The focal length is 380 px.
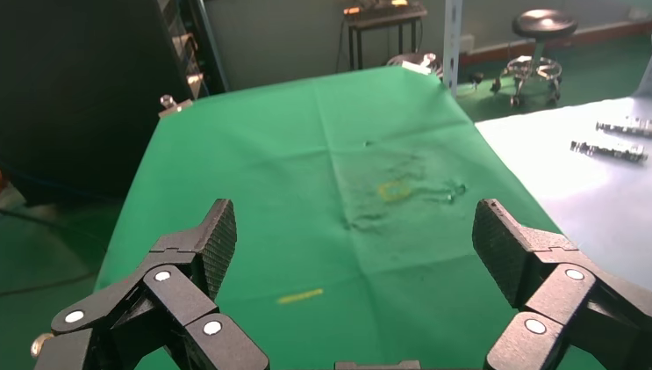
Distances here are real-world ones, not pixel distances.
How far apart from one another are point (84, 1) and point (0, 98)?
0.527 meters

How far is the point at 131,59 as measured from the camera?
4.877 ft

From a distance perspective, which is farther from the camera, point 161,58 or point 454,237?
point 161,58

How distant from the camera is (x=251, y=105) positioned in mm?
803

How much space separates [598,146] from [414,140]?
0.365 m

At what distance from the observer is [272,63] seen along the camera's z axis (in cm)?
227.8

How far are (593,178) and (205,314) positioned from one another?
73.6 cm

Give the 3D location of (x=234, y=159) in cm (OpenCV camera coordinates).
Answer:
(-15.5, -4.3, 65.6)

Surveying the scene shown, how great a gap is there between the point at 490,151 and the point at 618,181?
0.245 meters

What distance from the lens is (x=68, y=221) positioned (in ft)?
5.992

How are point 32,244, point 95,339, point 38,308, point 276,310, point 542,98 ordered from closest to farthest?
point 95,339, point 276,310, point 38,308, point 32,244, point 542,98

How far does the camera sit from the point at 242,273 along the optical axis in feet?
1.539

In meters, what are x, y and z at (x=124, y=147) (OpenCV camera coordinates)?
(-0.882, -0.165, 1.687)

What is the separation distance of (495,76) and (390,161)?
2.075m

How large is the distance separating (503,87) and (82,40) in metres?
2.116

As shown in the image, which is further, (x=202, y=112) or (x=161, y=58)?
(x=161, y=58)

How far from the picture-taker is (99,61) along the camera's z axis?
1.467 metres

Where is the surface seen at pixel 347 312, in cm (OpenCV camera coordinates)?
(2.4, 13.7, 41.1)

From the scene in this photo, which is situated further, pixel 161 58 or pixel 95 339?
pixel 161 58

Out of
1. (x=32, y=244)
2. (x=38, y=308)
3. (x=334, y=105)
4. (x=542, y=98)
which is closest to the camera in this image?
(x=334, y=105)

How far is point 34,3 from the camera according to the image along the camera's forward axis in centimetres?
131.9

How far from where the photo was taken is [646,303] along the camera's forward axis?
89 millimetres

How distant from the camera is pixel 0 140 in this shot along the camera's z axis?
5.156ft
